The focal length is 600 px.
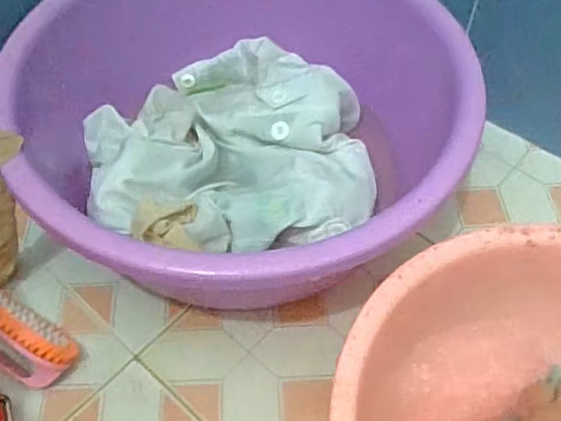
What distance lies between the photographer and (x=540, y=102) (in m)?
0.72

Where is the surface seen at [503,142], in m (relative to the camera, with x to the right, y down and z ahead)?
(0.272, -0.083, 0.745)

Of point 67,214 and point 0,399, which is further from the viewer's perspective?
point 0,399

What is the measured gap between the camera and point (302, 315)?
0.60 meters

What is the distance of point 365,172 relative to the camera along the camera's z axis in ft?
2.12

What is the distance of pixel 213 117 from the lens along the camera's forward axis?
0.67 meters

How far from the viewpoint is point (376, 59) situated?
2.257 ft

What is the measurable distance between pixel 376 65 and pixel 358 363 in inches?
15.08

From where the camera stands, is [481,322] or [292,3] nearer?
[481,322]

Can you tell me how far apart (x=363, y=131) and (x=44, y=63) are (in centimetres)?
37.1

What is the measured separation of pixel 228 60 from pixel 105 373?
420mm

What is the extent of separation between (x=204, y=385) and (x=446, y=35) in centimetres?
40.8

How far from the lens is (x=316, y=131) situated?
65.7cm

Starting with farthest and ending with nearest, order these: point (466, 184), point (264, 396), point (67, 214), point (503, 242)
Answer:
point (466, 184) → point (264, 396) → point (503, 242) → point (67, 214)

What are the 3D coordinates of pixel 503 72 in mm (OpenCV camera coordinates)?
(261, -162, 718)

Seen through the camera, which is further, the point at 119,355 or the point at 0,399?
the point at 119,355

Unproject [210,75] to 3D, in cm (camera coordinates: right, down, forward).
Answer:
(-9.0, -17.5, 77.3)

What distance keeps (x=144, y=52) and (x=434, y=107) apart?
35.6 centimetres

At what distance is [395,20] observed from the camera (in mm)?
643

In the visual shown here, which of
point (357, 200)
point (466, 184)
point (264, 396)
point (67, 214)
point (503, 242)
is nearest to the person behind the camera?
point (67, 214)

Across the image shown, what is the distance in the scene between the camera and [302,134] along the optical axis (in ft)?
2.16

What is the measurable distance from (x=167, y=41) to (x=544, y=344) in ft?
1.79

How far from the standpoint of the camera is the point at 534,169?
724mm
